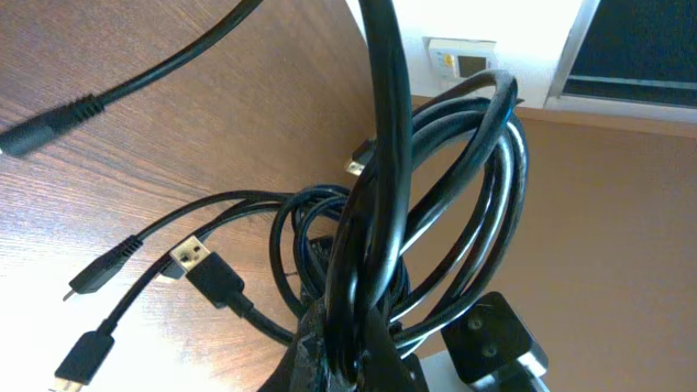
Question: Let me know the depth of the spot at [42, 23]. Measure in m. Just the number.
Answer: 0.263

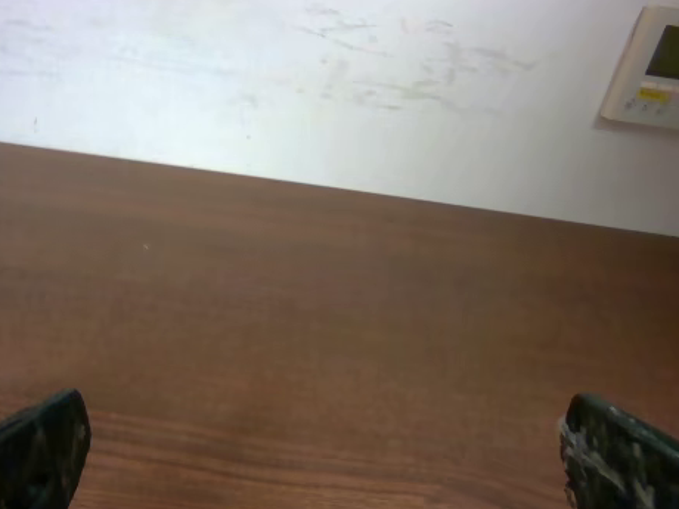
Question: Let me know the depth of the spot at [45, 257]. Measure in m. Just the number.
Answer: 0.403

